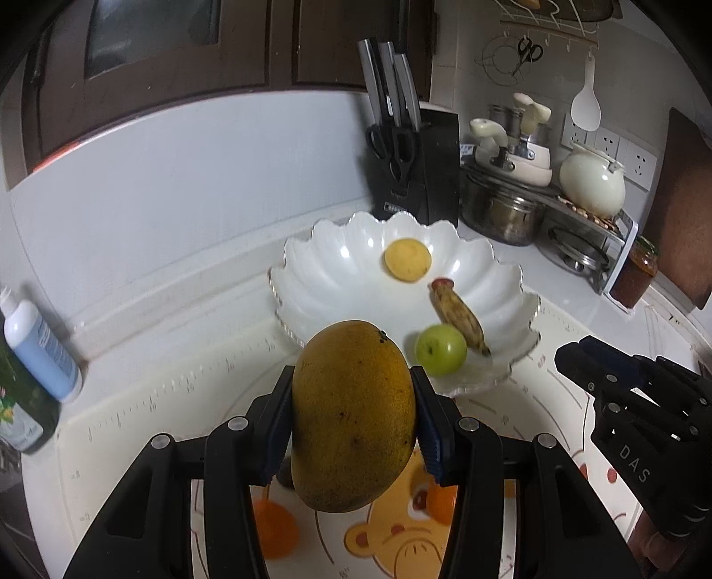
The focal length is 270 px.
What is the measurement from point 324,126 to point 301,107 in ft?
0.164

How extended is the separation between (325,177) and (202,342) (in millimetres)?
290

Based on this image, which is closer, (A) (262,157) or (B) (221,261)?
(A) (262,157)

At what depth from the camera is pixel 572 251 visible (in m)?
0.401

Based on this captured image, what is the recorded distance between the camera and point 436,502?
143 mm

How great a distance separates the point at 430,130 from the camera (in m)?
0.301

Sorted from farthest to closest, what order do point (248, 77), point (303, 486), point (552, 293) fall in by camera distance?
point (552, 293) → point (248, 77) → point (303, 486)

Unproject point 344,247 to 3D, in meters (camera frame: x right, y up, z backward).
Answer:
(-0.011, 0.073, -0.359)

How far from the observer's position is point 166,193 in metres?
0.244

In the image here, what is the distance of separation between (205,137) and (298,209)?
18.0 cm

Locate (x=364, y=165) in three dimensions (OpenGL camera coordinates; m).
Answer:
(0.020, 0.231, -0.420)

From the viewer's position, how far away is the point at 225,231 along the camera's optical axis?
1.068ft

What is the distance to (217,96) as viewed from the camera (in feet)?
0.848

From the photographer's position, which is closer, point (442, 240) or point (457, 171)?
point (442, 240)

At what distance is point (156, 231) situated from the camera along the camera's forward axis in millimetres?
257

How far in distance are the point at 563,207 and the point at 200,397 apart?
615mm

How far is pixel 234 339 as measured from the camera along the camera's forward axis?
0.937 feet
